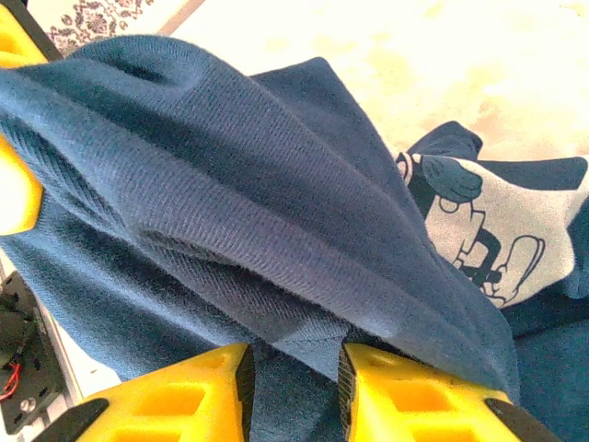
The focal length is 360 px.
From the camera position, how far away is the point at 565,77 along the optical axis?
0.306 m

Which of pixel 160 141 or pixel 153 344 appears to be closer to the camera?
pixel 160 141

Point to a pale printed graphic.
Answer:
[488, 239]

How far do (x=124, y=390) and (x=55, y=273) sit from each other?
0.037m

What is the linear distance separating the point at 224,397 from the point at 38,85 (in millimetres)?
66

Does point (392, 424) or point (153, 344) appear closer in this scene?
point (392, 424)

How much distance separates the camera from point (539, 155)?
28.7 centimetres

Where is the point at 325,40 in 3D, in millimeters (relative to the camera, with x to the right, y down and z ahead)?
(38, -228, 444)

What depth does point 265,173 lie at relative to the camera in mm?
71

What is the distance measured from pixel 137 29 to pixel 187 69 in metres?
0.659

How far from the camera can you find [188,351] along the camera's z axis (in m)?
0.102

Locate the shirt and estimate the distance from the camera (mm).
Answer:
[230, 184], 69 mm

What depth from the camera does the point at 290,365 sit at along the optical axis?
104 millimetres

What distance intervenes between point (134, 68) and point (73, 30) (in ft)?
2.060

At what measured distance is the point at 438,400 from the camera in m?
0.070

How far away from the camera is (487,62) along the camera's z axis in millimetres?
342

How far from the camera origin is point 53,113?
60mm

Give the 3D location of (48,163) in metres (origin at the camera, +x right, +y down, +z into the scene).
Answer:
(-0.044, -0.011, 0.064)

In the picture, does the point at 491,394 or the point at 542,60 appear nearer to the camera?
the point at 491,394
